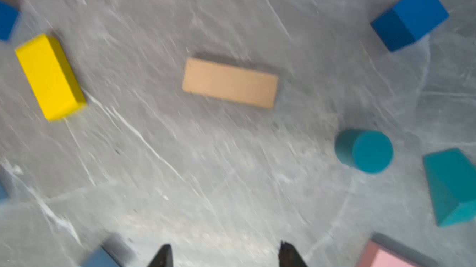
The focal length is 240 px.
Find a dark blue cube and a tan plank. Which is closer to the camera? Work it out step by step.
Dark blue cube: pixel (417, 13), depth ≈ 17.1 cm
Tan plank: pixel (223, 81), depth ≈ 19.2 cm
Comparison: 17.1 < 19.2
Answer: dark blue cube
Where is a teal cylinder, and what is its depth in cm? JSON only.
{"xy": [363, 148], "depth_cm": 17.3}
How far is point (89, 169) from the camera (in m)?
0.212
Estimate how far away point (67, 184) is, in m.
0.213
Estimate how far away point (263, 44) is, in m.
0.205
